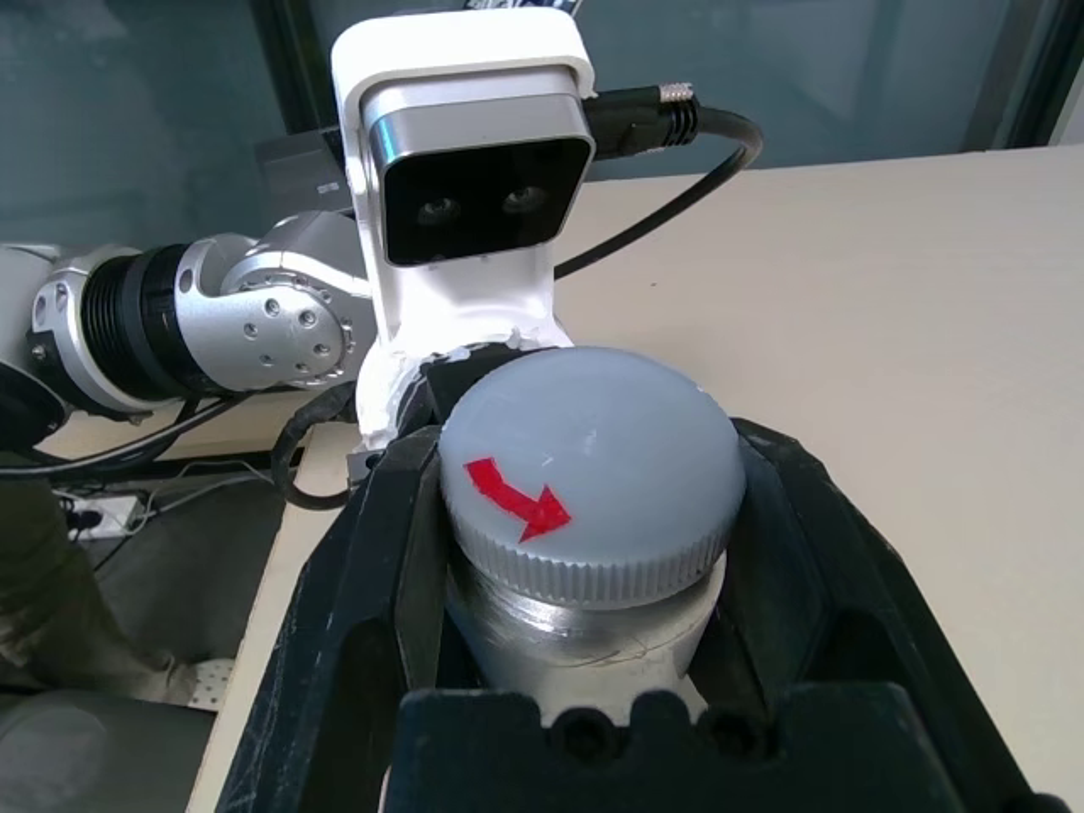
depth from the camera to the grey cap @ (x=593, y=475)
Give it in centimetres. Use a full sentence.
In this image, the depth of the grey cap @ (x=593, y=475) is roughly 11.0 centimetres.
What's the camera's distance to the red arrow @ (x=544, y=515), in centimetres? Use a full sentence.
The camera sees the red arrow @ (x=544, y=515) at a depth of 10.8 centimetres.
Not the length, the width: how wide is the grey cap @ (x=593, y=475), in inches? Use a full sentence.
The grey cap @ (x=593, y=475) is roughly 2.0 inches across.
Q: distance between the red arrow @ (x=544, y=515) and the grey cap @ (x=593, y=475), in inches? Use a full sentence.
Measured in 3D, the distance from the red arrow @ (x=544, y=515) to the grey cap @ (x=593, y=475) is 0.4 inches.
